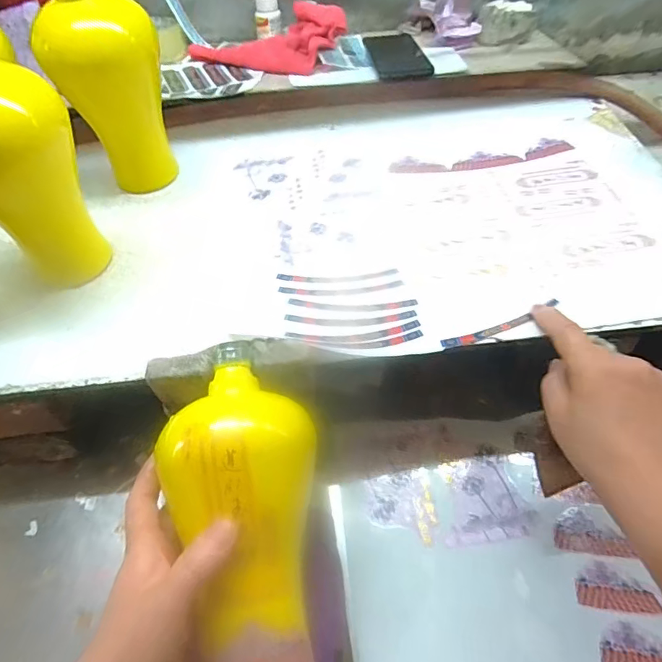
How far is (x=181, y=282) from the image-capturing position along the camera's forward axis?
1.443 ft

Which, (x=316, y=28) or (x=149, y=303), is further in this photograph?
(x=316, y=28)

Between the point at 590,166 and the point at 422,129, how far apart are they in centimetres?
18.9

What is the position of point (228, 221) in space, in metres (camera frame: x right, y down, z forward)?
(-0.107, -0.113, 0.492)

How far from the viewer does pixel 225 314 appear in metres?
0.412

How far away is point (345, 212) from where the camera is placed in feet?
1.618

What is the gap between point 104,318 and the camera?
1.392 feet

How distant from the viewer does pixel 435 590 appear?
38.8 centimetres

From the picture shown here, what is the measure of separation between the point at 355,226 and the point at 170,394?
249 mm

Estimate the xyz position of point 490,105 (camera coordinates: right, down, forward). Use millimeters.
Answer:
(197, -278, 587)

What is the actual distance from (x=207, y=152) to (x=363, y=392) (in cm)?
34.6

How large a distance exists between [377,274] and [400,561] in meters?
0.249

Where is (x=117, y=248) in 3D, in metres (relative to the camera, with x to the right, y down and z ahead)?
(-0.214, -0.083, 0.476)

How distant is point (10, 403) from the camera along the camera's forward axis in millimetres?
393

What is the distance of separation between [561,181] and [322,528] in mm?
420

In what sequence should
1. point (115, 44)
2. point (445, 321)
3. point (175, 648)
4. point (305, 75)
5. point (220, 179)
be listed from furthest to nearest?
point (305, 75) > point (220, 179) > point (115, 44) > point (445, 321) > point (175, 648)

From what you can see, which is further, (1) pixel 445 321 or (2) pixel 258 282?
(2) pixel 258 282

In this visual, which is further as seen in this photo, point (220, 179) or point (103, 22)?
point (220, 179)

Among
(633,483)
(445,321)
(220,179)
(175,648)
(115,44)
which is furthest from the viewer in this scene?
(220,179)

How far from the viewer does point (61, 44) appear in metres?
0.410

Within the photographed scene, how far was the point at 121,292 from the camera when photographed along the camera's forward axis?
1.436 ft

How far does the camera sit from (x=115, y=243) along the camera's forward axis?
1.576 ft

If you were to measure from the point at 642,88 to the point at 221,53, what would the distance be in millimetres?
754
